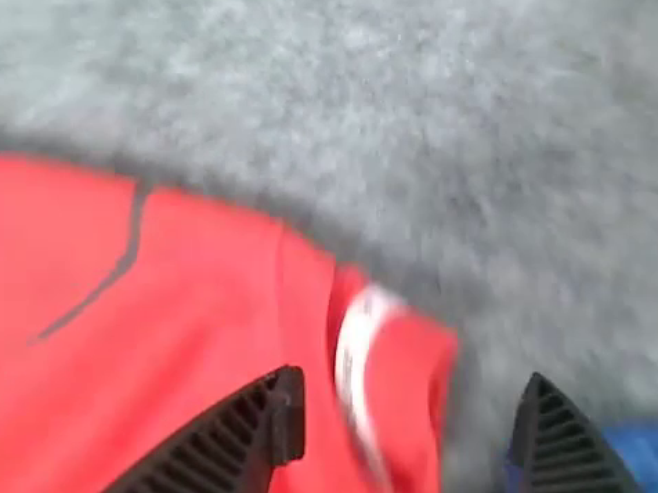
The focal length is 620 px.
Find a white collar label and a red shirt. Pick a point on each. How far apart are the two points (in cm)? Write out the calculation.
White collar label: pixel (360, 380), depth ≈ 17.8 cm
Red shirt: pixel (60, 311), depth ≈ 16.9 cm
Gap in the image plane ≈ 8.4 cm
Depth gap = 17.8 - 16.9 = 0.9 cm
Total distance = √(gap in the image plane² + depth gap²) = √(8.4² + 0.9²) = 8.4 cm
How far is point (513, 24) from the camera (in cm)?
16.6
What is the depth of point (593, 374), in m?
0.193
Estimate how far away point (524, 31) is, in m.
0.166
